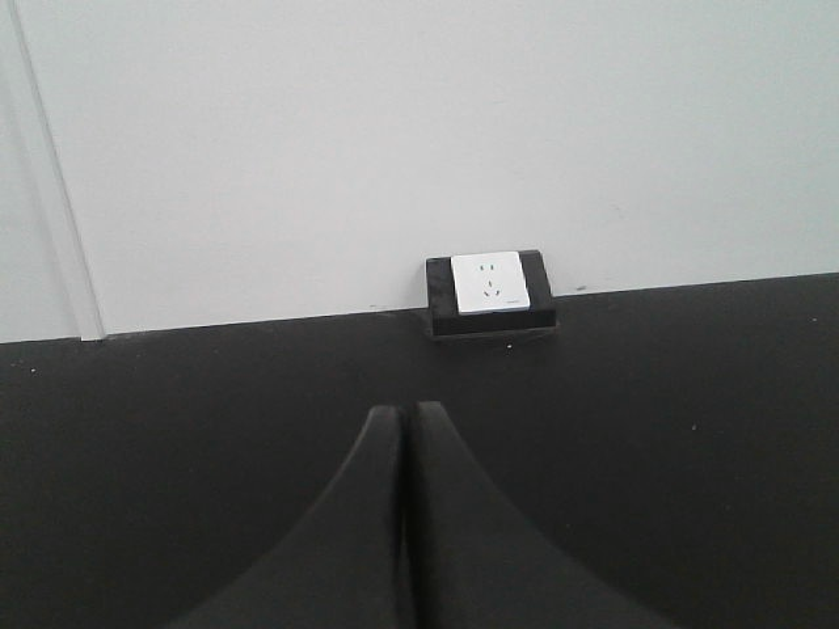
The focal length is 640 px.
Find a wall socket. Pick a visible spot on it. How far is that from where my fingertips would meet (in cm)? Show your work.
Where the fingertips would meet: pixel (406, 445), depth ≈ 12.0 cm
Wall socket: pixel (490, 285), depth ≈ 77.8 cm
Ahead = object depth - fingertip depth = 77.8 - 12.0 = 65.8 cm
Right of the fingertips ≈ 10.3 cm
Down from the fingertips ≈ -3.0 cm
Straight-line distance = √(ahead² + right² + down²) = √(65.8² + 10.3² + (-3.0)²) = 66.7 cm
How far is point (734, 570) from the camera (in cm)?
41.4
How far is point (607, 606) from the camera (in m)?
0.061
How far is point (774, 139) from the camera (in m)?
0.781
